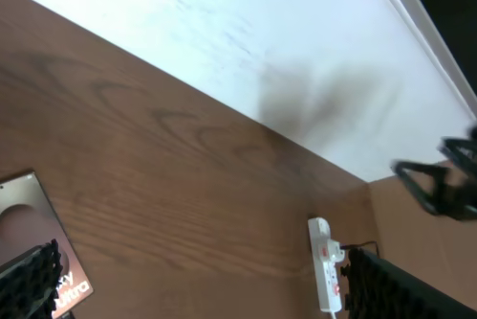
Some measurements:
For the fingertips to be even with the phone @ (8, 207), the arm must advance 8.3 inches.
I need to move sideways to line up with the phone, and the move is 8.9 inches left.
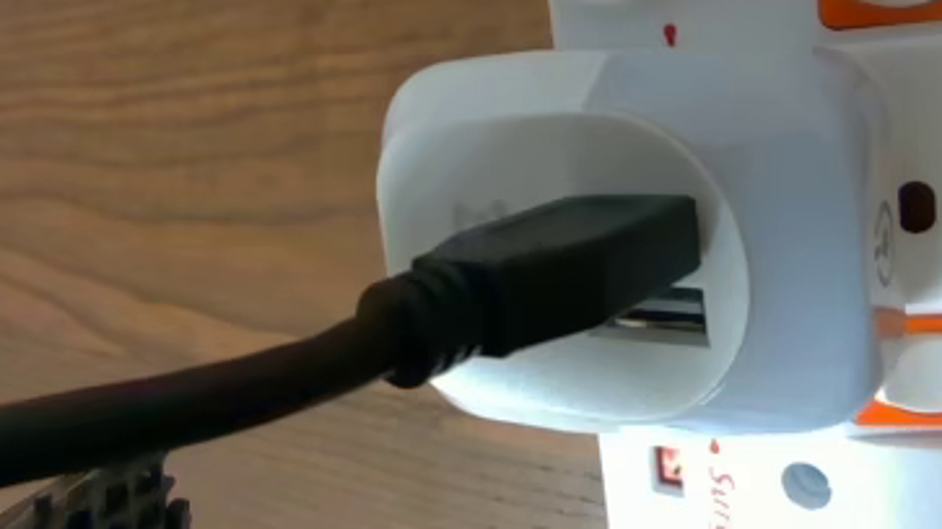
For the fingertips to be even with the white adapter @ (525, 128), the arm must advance 0.8 inches.
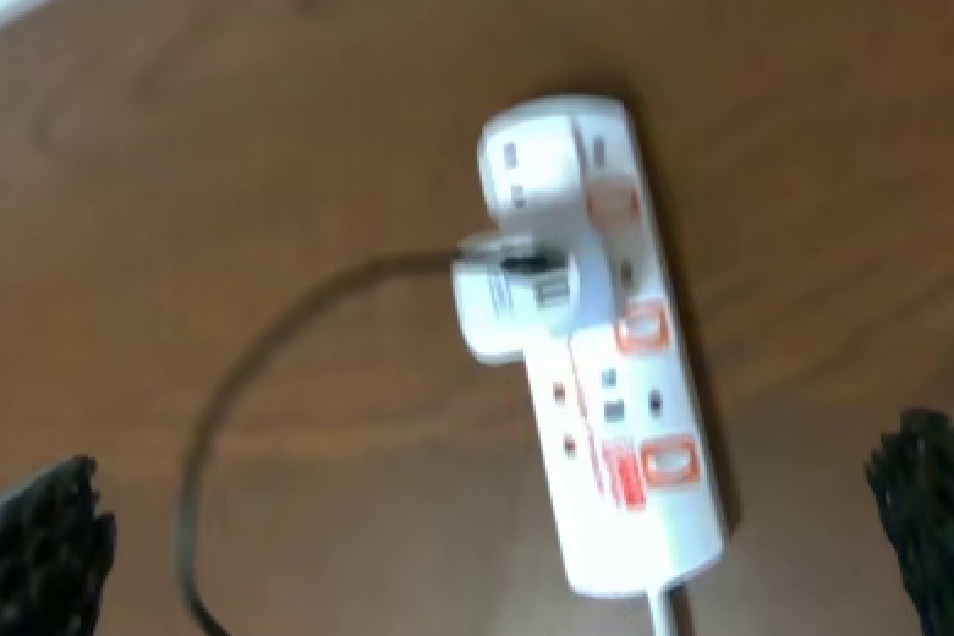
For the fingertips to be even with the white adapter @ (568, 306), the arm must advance 7.6 inches.
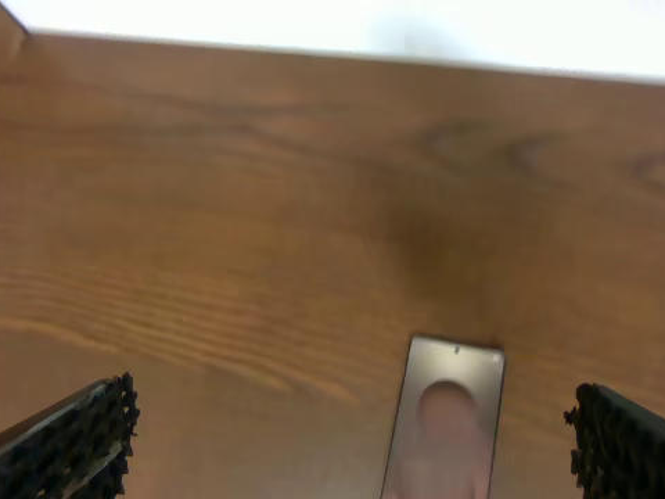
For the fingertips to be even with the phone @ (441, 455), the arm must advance 6.4 inches.
